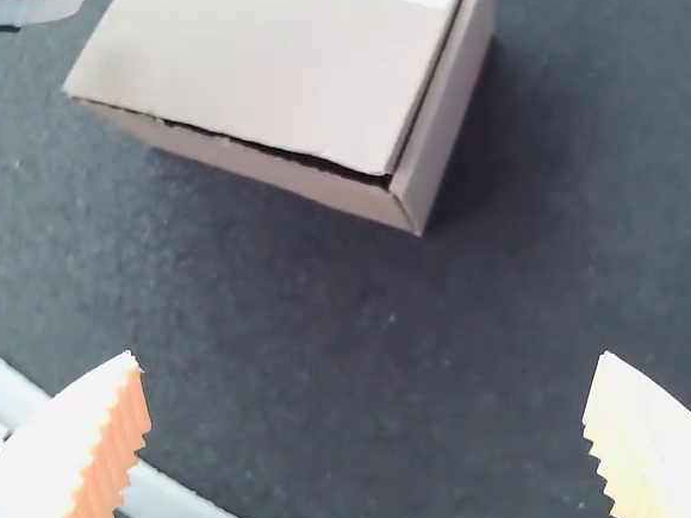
what depth is the surface at (514, 285) at
[cm] Reply in plain English.
That's 32.2cm.
What depth does the camera see the surface at (76, 139) at? [cm] Reply in plain English.
I'd say 38.6cm.
Depth estimate for the surface at (49, 25), please. [cm] Reply in plain English.
40.7cm or so.
